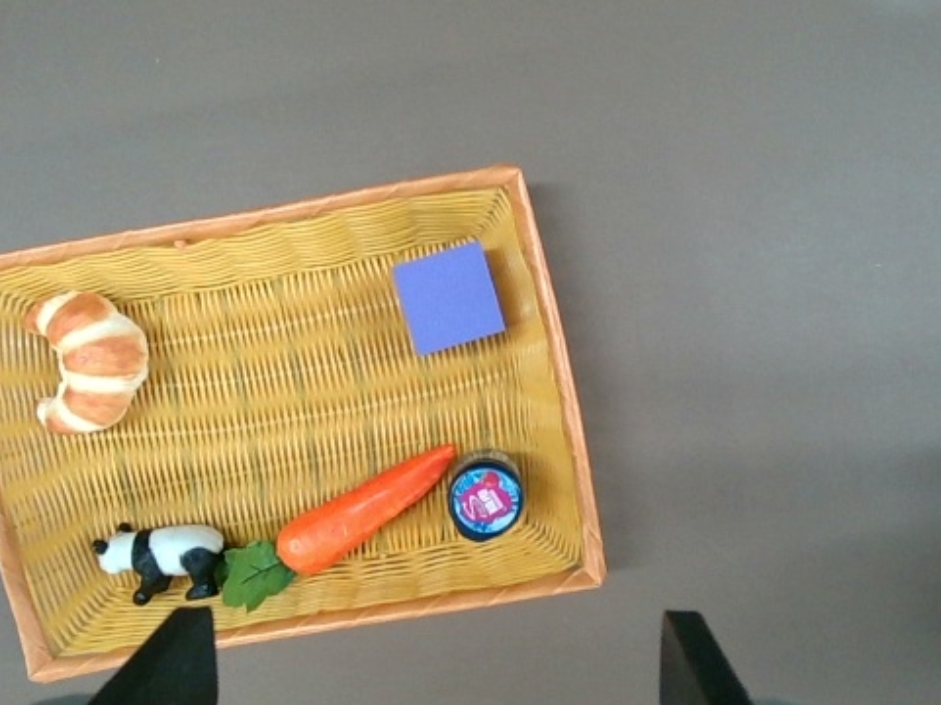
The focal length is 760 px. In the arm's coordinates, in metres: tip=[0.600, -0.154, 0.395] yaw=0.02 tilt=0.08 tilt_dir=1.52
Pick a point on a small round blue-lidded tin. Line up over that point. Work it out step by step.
Small round blue-lidded tin: pixel (486, 488)
Spot straight below the gripper: (468, 464)
Error right in the picture: about 0.011 m
Error up in the picture: about -0.014 m
Picture right, in the arm's axes = (cos(yaw), sin(yaw)) = (cos(0.02), sin(0.02)) = (1.000, 0.020)
Picture up, in the arm's axes = (-sin(yaw), cos(yaw)) = (-0.020, 1.000)
Move = error right * picture right + error up * picture up = 0.011 * (1.000, 0.020) + (-0.014) * (-0.020, 1.000) = (0.011, -0.014) m
Target = tip + move = (0.600, -0.154) + (0.011, -0.014) = (0.611, -0.168) m
Length of the move = sqrt(0.011^2 + (-0.014)^2) = 0.018 m
Lined up before the move (within 0.02 m)? 0.018 < 0.02, so yes
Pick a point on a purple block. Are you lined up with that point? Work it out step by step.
Purple block: pixel (447, 290)
Spot straight below the gripper: (468, 464)
Error right in the picture: about -0.012 m
Error up in the picture: about 0.110 m
Picture right, in the arm's axes = (cos(yaw), sin(yaw)) = (cos(0.02), sin(0.02)) = (1.000, 0.020)
Picture up, in the arm's axes = (-sin(yaw), cos(yaw)) = (-0.020, 1.000)
Move = error right * picture right + error up * picture up = -0.012 * (1.000, 0.020) + 0.110 * (-0.020, 1.000) = (-0.014, 0.110) m
Target = tip + move = (0.600, -0.154) + (-0.014, 0.110) = (0.586, -0.044) m
Length of the move = sqrt((-0.014)^2 + 0.110^2) = 0.111 m
Lined up (within 0.02 m)? 0.111 >= 0.02, so no
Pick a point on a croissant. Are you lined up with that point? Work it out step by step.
Croissant: pixel (98, 341)
Spot straight below the gripper: (468, 464)
Error right in the picture: about -0.246 m
Error up in the picture: about 0.082 m
Picture right, in the arm's axes = (cos(yaw), sin(yaw)) = (cos(0.02), sin(0.02)) = (1.000, 0.020)
Picture up, in the arm's axes = (-sin(yaw), cos(yaw)) = (-0.020, 1.000)
Move = error right * picture right + error up * picture up = -0.246 * (1.000, 0.020) + 0.082 * (-0.020, 1.000) = (-0.248, 0.077) m
Target = tip + move = (0.600, -0.154) + (-0.248, 0.077) = (0.352, -0.077) m
Length of the move = sqrt((-0.248)^2 + 0.077^2) = 0.260 m
Lined up (within 0.02 m)? 0.260 >= 0.02, so no
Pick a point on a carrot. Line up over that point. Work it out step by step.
Carrot: pixel (315, 541)
Spot straight below the gripper: (468, 464)
Error right in the picture: about -0.107 m
Error up in the picture: about -0.057 m
Picture right, in the arm's axes = (cos(yaw), sin(yaw)) = (cos(0.02), sin(0.02)) = (1.000, 0.020)
Picture up, in the arm's axes = (-sin(yaw), cos(yaw)) = (-0.020, 1.000)
Move = error right * picture right + error up * picture up = -0.107 * (1.000, 0.020) + (-0.057) * (-0.020, 1.000) = (-0.106, -0.059) m
Target = tip + move = (0.600, -0.154) + (-0.106, -0.059) = (0.494, -0.213) m
Length of the move = sqrt((-0.106)^2 + (-0.059)^2) = 0.121 m
Lined up before the move (within 0.02 m)? 0.121 >= 0.02, so no
